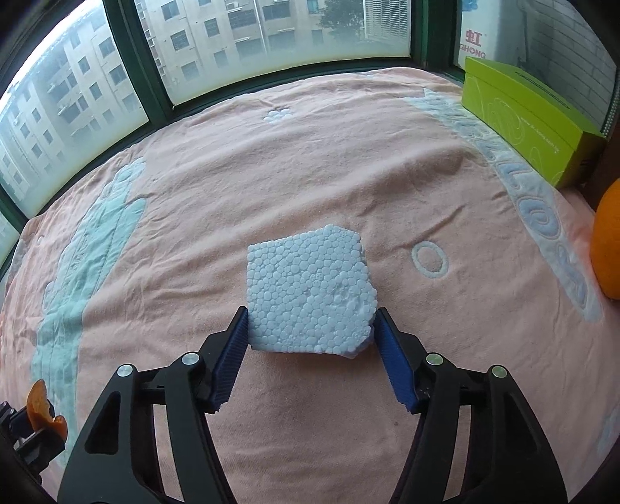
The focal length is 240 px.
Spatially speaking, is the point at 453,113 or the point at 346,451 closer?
the point at 346,451

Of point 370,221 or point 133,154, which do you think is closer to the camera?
point 370,221

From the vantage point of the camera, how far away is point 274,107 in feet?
0.984

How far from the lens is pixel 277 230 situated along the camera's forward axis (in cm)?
17.0

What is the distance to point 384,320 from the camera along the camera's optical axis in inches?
3.92

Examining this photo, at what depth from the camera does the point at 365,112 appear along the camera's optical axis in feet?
0.857

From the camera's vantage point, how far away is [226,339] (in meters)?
0.087

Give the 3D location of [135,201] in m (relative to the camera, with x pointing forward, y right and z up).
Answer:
(0.230, -0.217, 0.060)

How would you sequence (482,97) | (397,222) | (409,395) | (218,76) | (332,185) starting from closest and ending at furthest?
(409,395) < (397,222) < (332,185) < (482,97) < (218,76)

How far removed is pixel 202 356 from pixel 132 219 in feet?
0.734

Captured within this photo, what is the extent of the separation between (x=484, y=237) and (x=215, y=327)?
7.86 inches

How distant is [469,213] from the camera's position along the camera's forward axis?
159 mm

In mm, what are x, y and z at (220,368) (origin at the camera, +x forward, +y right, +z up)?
(72, -32, -41)

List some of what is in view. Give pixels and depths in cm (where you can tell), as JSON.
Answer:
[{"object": "whole orange", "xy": [607, 244]}, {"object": "white styrofoam chunk", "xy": [310, 294], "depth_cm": 11.0}, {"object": "lime-green box", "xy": [522, 116]}]

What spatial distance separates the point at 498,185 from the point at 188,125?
0.440m

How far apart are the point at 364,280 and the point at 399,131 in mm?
203

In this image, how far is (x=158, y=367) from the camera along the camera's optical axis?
0.404 feet

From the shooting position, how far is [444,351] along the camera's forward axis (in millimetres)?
111
